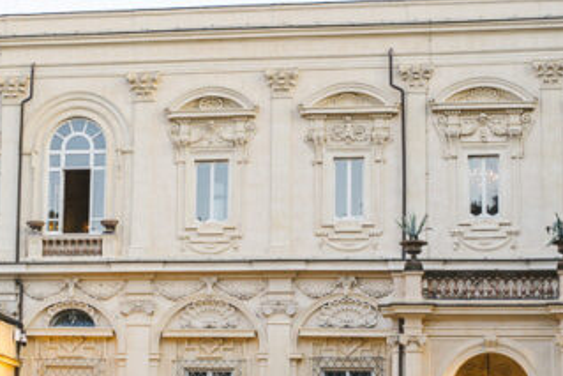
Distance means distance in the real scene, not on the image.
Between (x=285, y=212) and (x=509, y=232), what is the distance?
515 centimetres

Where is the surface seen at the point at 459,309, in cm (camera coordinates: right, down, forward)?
(385, 265, 2695)

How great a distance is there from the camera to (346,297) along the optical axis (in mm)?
28301

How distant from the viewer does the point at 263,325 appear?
93.0 ft

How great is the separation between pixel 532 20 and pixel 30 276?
43.5 ft

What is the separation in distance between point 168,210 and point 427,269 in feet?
20.6

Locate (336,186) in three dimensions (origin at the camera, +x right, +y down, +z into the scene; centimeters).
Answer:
(128, -3, 2931)

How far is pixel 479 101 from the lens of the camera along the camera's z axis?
29.4 metres

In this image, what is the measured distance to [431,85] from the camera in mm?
29639

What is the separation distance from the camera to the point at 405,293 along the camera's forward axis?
2705cm

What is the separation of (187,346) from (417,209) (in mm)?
6234

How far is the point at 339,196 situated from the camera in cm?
2929

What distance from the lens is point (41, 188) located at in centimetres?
2975

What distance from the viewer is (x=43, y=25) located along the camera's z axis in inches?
1204

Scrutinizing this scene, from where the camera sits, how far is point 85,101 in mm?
30252

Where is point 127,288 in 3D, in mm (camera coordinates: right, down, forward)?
(-3630, 2376, 28807)

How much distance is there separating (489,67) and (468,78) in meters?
0.58

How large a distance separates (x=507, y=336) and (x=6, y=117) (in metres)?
13.1
